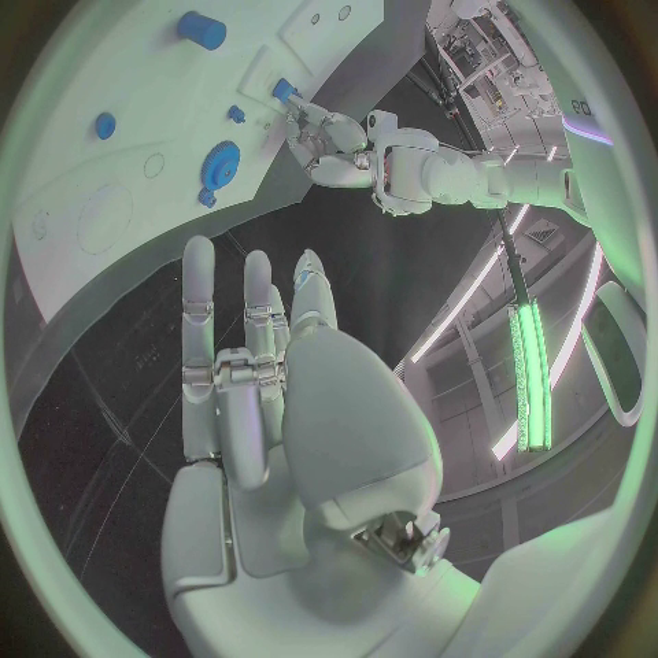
The scene depth at the surface at <394, 258> is 113.0 cm.
In the real scene, the surface at <394, 258> and the surface at <158, 294> are separated by 129.6 cm, point to point.
The estimated distance from the surface at <462, 383> to the surface at <488, 313> is 103.2 cm.
The real-world distance between the surface at <394, 285> and the surface at <247, 206> is approximately 106.4 cm.
From the lens, the surface at <462, 383> is about 228.6 cm away.
The range from the camera to the surface at <394, 285> is 120.4 cm.
